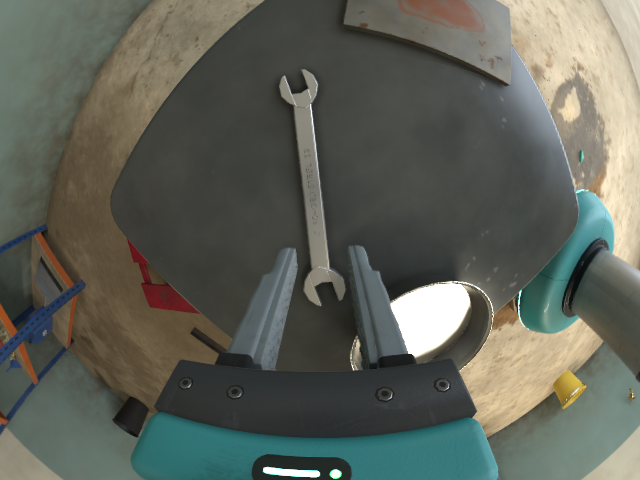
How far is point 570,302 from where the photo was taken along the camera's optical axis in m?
0.296

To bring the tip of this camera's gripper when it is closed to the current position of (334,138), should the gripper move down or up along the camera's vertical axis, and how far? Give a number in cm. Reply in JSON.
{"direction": "up", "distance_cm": 9.2}

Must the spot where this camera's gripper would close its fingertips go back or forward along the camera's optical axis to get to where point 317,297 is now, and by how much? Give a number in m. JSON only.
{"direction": "forward", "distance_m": 0.056}

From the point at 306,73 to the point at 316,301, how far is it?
198 mm

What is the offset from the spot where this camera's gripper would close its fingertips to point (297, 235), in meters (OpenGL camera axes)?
(-0.021, 0.016, -0.040)

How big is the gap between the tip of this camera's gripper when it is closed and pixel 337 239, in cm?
4.5

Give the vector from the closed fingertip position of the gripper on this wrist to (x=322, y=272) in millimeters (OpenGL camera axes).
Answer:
(1, -16, -46)

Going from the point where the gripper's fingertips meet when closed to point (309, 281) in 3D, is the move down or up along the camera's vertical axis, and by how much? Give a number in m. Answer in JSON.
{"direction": "down", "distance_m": 0.025}

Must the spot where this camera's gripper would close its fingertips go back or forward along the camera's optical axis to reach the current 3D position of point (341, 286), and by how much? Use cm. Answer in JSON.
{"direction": "forward", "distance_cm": 5.1}

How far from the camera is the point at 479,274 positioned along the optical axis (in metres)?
0.219

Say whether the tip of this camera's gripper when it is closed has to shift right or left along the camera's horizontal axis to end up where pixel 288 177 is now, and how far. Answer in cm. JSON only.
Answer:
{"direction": "left", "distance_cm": 2.7}

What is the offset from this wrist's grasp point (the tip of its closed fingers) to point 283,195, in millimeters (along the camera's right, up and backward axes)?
(-31, 49, -28)

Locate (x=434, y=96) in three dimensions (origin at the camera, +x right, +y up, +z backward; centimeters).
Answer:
(9.5, 11.9, -16.1)

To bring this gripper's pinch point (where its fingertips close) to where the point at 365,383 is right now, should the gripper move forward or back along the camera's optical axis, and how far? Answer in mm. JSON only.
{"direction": "back", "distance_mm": 115}

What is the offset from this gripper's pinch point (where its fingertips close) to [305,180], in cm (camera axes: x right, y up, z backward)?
(-1.3, 5.9, -1.8)

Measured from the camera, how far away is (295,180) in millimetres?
191

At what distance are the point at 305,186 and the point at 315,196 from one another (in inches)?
0.44

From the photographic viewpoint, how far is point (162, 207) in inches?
7.89

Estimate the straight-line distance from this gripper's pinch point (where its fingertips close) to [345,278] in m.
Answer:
0.063
